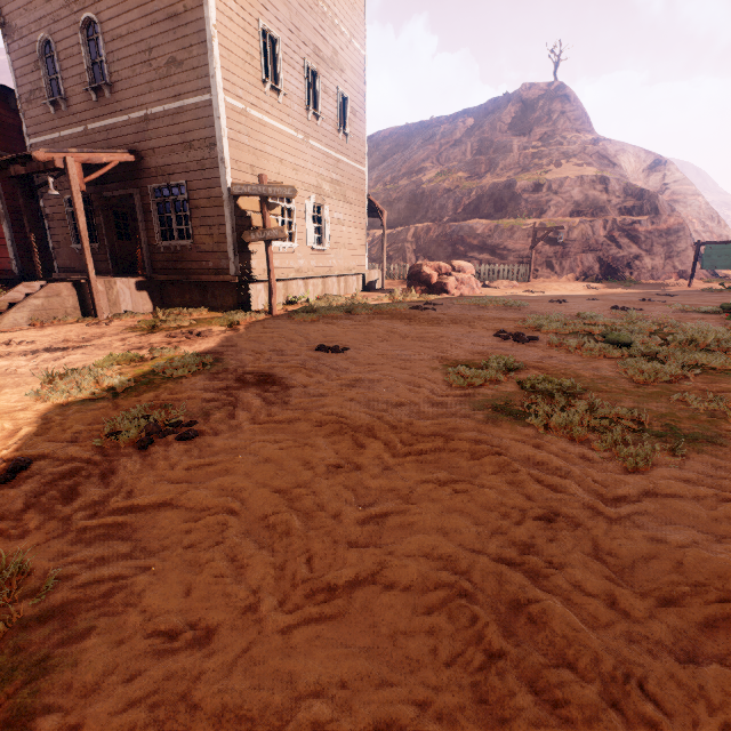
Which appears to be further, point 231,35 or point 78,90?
point 78,90

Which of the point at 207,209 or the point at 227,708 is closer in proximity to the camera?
the point at 227,708

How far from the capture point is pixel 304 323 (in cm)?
808

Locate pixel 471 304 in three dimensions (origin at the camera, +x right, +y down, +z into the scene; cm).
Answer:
(326, -189, 1128)

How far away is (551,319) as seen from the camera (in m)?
8.35

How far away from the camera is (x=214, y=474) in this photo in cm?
264

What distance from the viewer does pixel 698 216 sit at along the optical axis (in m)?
35.8

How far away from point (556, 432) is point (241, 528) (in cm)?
266

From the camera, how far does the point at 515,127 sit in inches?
1639

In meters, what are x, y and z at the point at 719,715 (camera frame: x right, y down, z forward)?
(1.15, 1.14, 1.19)

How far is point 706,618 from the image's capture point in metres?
1.55

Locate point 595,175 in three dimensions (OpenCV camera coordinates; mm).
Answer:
(15919, -13154, 25281)

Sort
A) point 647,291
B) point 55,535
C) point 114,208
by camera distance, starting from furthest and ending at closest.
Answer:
point 647,291
point 114,208
point 55,535

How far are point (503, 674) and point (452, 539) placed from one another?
0.70 m

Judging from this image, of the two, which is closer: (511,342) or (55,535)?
(55,535)

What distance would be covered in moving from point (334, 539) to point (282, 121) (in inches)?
458

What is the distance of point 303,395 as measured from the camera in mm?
4176

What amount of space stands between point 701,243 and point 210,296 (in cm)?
2233

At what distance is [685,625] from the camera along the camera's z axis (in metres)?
1.53

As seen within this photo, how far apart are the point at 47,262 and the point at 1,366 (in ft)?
39.5

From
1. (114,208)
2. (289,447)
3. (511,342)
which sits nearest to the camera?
(289,447)

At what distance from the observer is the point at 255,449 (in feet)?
9.62

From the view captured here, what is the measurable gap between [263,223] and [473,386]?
6.67m
